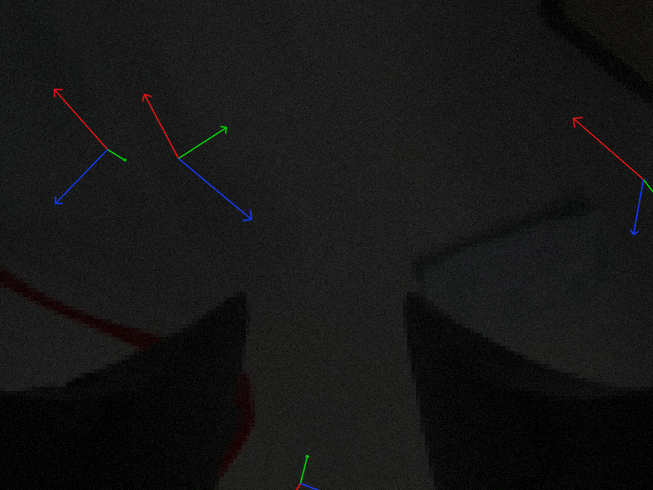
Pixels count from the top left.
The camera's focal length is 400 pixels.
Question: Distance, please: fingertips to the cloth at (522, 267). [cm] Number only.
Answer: 16.3

